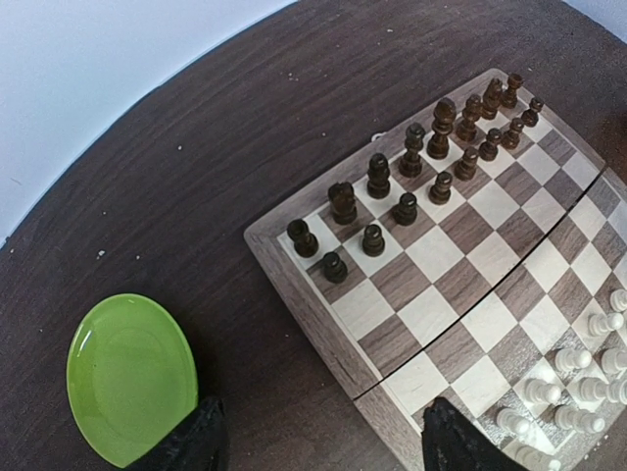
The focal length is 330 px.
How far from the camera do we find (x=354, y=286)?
0.214 meters

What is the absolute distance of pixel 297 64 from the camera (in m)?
0.336

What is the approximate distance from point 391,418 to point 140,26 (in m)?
0.487

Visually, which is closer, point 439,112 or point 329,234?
point 439,112

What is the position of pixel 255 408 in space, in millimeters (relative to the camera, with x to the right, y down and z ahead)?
(-49, 120, 219)

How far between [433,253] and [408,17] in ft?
1.075

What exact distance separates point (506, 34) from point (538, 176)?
0.239 meters

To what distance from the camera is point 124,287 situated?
0.271 meters

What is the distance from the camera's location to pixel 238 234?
0.270m

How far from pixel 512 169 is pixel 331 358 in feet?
0.639

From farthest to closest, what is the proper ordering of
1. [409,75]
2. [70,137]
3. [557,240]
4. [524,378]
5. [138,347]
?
1. [70,137]
2. [409,75]
3. [138,347]
4. [557,240]
5. [524,378]

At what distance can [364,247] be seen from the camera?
0.700 feet

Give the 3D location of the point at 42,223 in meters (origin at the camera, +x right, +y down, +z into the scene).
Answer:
(-0.370, -0.029, 0.329)

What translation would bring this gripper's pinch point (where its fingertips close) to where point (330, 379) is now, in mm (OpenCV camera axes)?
(5, 41, 126)

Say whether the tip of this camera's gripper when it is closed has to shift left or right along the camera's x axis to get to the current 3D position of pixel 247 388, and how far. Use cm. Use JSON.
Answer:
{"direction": "left", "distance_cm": 5.6}

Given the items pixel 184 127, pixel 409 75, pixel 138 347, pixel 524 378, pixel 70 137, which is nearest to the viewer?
pixel 524 378

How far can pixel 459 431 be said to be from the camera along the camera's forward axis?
6.9cm

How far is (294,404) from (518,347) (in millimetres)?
158

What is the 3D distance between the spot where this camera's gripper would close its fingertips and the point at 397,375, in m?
0.110

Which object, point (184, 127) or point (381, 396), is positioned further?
point (184, 127)

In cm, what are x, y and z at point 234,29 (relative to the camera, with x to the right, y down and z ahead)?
(-12.6, -30.9, 39.7)

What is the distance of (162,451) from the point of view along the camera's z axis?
0.198 ft

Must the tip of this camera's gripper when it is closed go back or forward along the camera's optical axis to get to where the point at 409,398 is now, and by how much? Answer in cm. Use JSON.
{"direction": "forward", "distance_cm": 9.0}

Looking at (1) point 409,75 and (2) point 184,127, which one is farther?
(2) point 184,127

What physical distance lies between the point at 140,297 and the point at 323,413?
0.172 meters

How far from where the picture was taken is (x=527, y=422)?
0.143 meters

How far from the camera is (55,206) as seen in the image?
1.093ft
